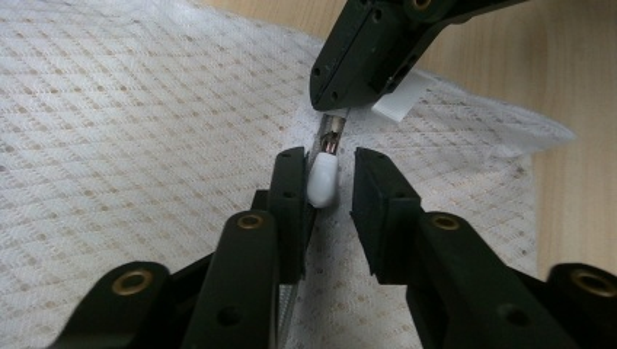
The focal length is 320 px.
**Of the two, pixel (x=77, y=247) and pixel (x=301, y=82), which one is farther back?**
Pixel (x=301, y=82).

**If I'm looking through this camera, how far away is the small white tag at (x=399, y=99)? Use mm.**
About 102 mm.

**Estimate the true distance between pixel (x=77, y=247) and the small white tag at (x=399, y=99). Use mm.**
About 111 mm.

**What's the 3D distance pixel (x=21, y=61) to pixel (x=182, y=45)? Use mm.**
About 54 mm.

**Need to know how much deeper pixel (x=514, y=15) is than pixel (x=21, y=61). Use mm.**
About 37 mm.

